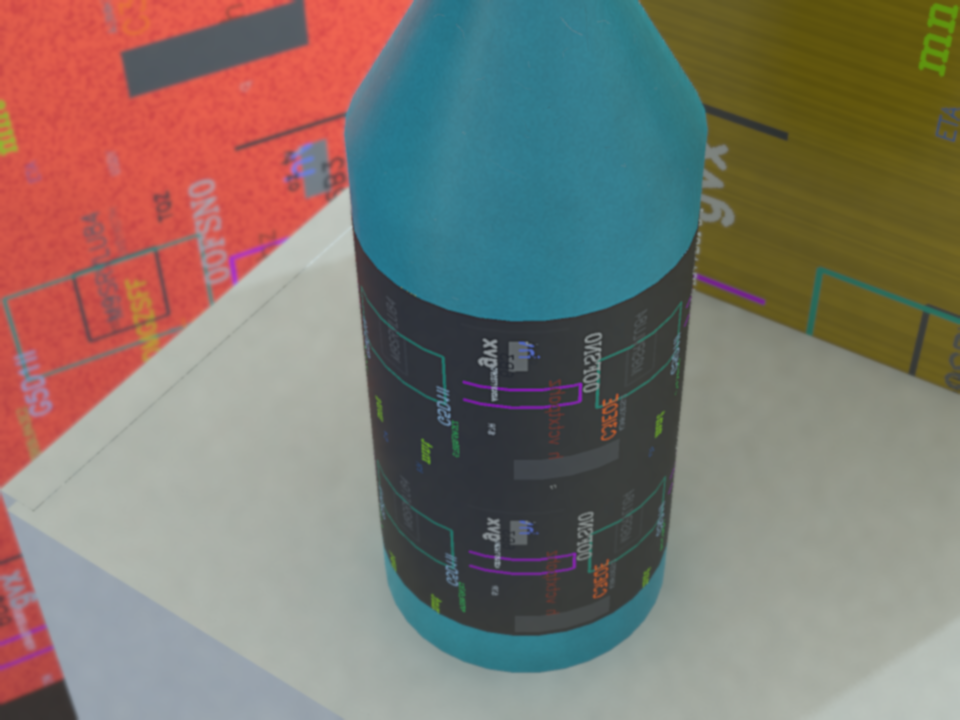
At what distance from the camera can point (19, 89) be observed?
3.003 ft

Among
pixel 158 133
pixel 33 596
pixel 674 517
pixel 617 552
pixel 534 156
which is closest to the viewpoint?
pixel 534 156

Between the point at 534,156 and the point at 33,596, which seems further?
the point at 33,596

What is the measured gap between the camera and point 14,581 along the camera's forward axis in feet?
3.82

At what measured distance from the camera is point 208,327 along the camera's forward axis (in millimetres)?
476

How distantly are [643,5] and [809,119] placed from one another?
5.0 centimetres

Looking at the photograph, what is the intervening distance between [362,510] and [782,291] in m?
0.13

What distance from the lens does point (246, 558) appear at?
42.0 centimetres

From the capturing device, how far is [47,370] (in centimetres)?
105.4

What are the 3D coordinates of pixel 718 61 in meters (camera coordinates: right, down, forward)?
(0.060, -0.075, 0.426)

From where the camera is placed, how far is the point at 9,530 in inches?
44.50

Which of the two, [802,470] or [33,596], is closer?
[802,470]

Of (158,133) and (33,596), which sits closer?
(158,133)

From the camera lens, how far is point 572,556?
366 millimetres

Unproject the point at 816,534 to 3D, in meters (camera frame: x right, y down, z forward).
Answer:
(0.083, 0.043, 0.422)

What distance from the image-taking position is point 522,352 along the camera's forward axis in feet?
1.05

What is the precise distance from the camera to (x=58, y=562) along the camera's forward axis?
433 millimetres

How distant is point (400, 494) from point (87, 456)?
113 mm

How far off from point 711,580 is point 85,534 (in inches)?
6.13

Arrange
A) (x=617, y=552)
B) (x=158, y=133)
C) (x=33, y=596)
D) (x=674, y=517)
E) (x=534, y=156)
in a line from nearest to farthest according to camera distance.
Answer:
(x=534, y=156) → (x=617, y=552) → (x=674, y=517) → (x=158, y=133) → (x=33, y=596)

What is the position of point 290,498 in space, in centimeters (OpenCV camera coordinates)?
(-4.8, 3.5, 43.3)

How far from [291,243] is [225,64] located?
1.619 ft

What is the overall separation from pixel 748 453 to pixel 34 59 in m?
0.59
